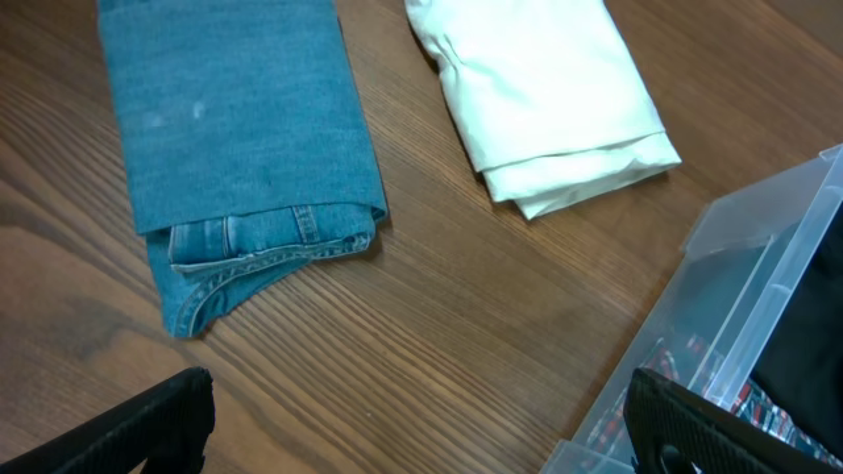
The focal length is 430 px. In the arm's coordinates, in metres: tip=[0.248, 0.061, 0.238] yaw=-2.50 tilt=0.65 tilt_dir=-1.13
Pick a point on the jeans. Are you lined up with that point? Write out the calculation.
Jeans: pixel (253, 175)
Where the gripper would land if it went straight down: (371, 333)
Offset right in the image ≈ -0.088 m
Offset up in the image ≈ 0.111 m
Image right, in the arm's axes = (cos(yaw), sin(yaw)) = (cos(-2.50), sin(-2.50)) = (-0.801, -0.598)
Image up, in the arm's axes = (-sin(yaw), cos(yaw)) = (0.598, -0.801)
Move = offset right · image right + offset up · image up = -0.088 · (-0.801, -0.598) + 0.111 · (0.598, -0.801) = (0.137, -0.036) m
Goal = tip + move = (0.248, 0.061) + (0.137, -0.036) = (0.385, 0.025) m
Distance to move = √(0.137² + (-0.036)²) = 0.142 m
Lined up (within 0.02 m)? 0.142 ≥ 0.02, so no
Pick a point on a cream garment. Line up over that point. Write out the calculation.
Cream garment: pixel (551, 105)
Where the gripper would land if it went straight down: (371, 333)
Offset right in the image ≈ 0.138 m
Offset up in the image ≈ 0.185 m
Image right, in the arm's axes = (cos(yaw), sin(yaw)) = (cos(-2.50), sin(-2.50)) = (-0.801, -0.598)
Image up, in the arm's axes = (-sin(yaw), cos(yaw)) = (0.598, -0.801)
Move = offset right · image right + offset up · image up = 0.138 · (-0.801, -0.598) + 0.185 · (0.598, -0.801) = (0.000, -0.231) m
Goal = tip + move = (0.248, 0.061) + (0.000, -0.231) = (0.248, -0.170) m
Distance to move = √(0.000² + (-0.231)²) = 0.231 m
Lined up already (within 0.02 m)? 0.231 ≥ 0.02, so no
